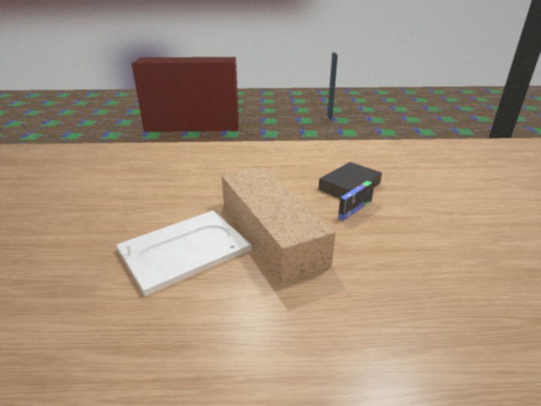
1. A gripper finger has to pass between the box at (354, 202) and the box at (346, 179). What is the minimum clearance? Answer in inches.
0.4
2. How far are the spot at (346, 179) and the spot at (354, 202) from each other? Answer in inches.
2.9
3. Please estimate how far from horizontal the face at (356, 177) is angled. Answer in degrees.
0
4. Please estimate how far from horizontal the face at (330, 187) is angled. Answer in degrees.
89
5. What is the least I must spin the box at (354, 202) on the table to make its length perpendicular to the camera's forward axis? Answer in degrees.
46
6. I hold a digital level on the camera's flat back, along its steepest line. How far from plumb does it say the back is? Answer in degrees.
31
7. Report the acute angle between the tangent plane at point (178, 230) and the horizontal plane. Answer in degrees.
0
